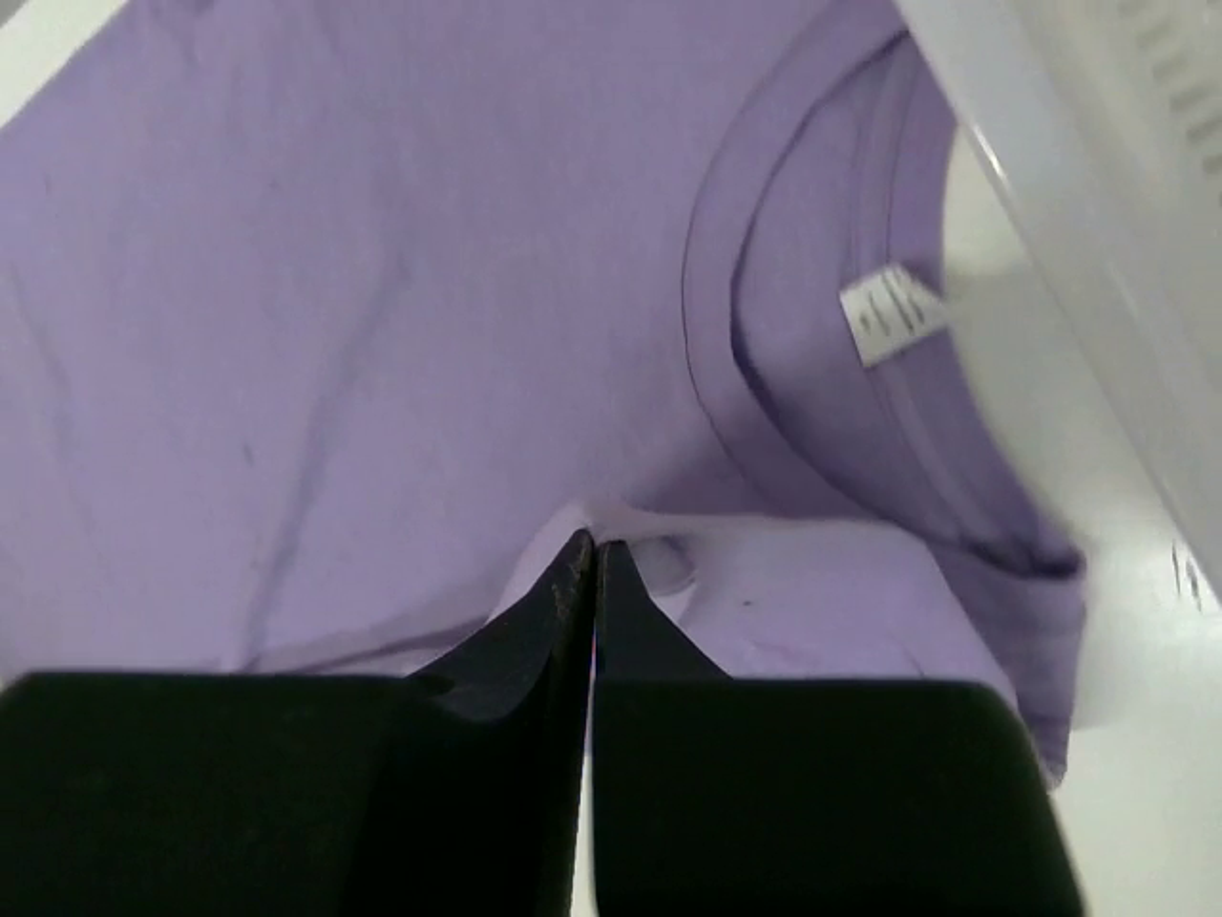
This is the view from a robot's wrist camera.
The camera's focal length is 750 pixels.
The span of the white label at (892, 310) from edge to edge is 0.026 m.
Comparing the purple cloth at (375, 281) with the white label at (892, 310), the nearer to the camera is the white label.
